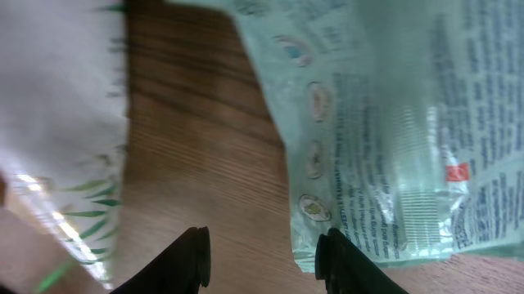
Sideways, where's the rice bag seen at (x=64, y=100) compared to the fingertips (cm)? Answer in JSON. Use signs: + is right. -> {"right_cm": -7.3}
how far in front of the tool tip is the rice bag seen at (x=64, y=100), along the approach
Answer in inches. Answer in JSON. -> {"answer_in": 1.0}
